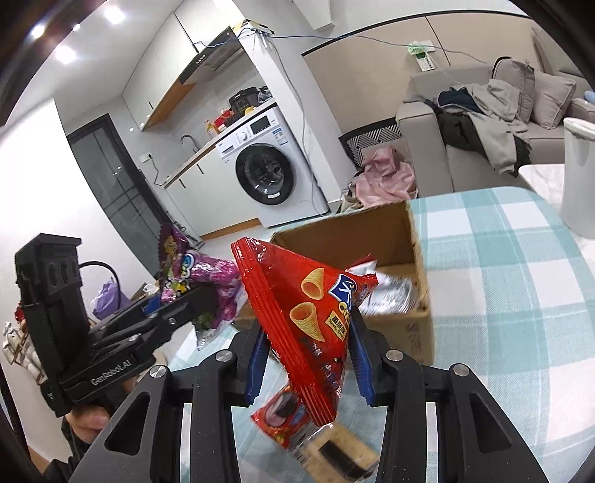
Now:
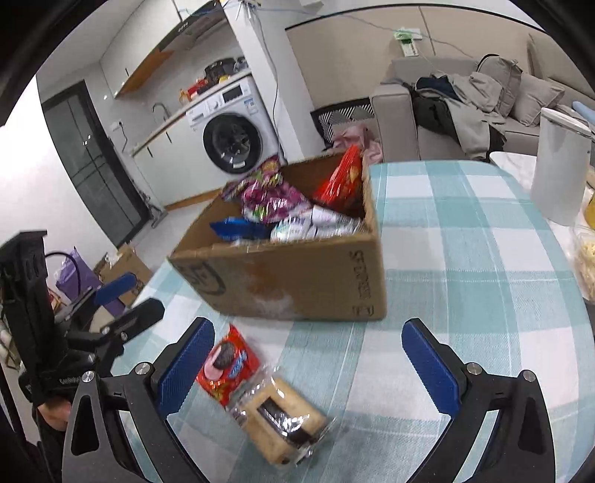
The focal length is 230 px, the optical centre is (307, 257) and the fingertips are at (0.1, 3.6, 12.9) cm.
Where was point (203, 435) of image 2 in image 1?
[261, 471]
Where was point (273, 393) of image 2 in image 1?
[332, 436]
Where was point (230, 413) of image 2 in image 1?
[291, 454]
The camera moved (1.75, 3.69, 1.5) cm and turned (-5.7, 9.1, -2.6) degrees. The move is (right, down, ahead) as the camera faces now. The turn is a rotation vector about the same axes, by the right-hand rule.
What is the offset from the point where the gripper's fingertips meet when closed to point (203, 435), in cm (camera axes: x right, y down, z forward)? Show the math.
In image 1: (261, 471)
Lens distortion: too large to triangulate
Estimated depth ≈ 15.4 cm
Right of the camera ≈ -10.1 cm
Down from the camera ≈ 17.3 cm
From the fingertips = (right, down, depth) - fingertips = (-10.1, 17.3, 15.4) - (0.1, 3.6, 12.9) = (-10.2, 13.7, 2.5) cm
If I closed now, would that point be between the fingertips? no
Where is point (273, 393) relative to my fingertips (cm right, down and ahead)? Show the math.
In image 1: (332, 436)
Lens distortion: too large to triangulate
Estimated depth ≈ 16.9 cm
Right of the camera ≈ -3.0 cm
Down from the camera ≈ 11.6 cm
From the fingertips = (right, down, depth) - fingertips = (-3.0, 11.6, 16.9) - (0.1, 3.6, 12.9) = (-3.1, 8.0, 4.0) cm
If I closed now, would that point be between the fingertips? no
